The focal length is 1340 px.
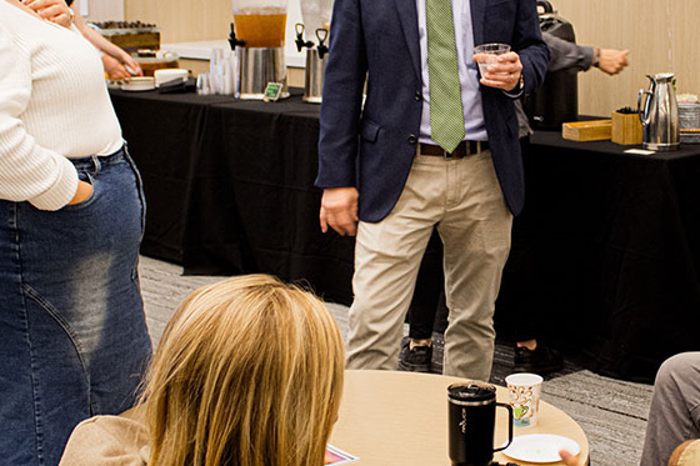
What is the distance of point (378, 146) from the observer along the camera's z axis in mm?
3698

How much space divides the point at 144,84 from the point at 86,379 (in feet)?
12.7

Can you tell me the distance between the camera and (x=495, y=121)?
12.2 ft

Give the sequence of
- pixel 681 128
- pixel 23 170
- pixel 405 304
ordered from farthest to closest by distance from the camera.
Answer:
pixel 681 128
pixel 405 304
pixel 23 170

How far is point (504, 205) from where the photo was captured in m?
3.83

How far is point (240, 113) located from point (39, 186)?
331 centimetres

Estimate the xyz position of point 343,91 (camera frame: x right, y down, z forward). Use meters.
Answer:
(-0.02, -0.39, 3.69)

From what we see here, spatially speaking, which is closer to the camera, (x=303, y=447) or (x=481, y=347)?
(x=303, y=447)

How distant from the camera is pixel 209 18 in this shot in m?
8.95

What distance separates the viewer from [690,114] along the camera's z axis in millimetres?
4594

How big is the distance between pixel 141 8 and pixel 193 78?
2299 millimetres

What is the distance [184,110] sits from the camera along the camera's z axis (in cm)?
597

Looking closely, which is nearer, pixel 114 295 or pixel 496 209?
pixel 114 295

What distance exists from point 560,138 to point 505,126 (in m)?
1.02

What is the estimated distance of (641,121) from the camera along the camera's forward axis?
4502 millimetres

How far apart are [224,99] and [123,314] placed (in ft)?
11.1

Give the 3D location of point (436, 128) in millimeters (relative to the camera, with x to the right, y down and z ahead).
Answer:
(239, -289, 3670)

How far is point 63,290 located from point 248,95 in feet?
11.3

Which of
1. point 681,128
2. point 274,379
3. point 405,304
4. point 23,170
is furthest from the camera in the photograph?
point 681,128

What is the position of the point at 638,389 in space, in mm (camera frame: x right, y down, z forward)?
(948, 516, 4364)

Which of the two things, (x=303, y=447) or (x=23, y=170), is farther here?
(x=23, y=170)

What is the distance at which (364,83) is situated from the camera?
12.4 feet

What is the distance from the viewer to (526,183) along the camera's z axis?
4706 mm
